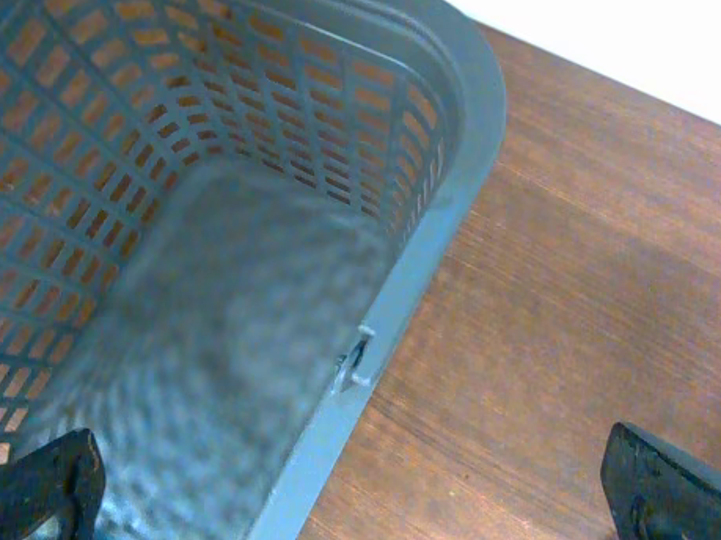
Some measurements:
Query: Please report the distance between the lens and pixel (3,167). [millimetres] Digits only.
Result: 312
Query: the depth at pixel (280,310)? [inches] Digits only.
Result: 18.3
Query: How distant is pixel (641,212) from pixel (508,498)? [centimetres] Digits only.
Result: 29.8
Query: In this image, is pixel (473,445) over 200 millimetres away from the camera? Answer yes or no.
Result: Yes.
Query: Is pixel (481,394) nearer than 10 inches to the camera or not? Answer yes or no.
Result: No.
